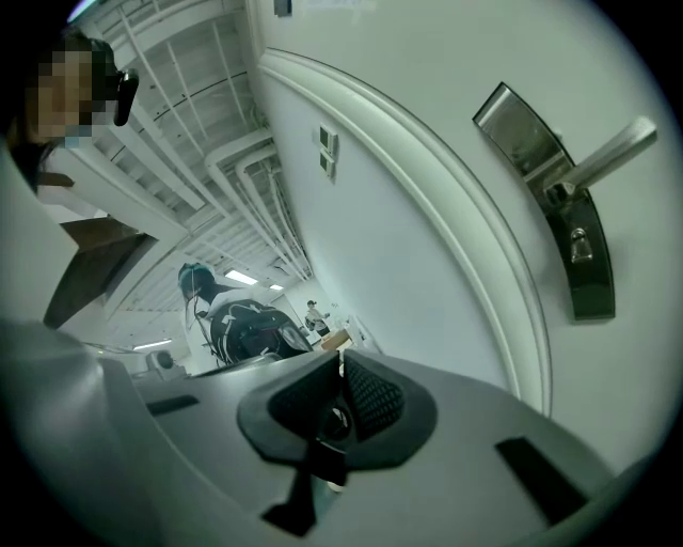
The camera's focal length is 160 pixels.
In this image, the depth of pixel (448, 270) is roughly 0.29m.
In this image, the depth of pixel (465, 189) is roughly 0.17m.
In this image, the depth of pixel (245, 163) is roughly 1.06m.
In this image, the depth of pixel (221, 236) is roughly 1.83m.
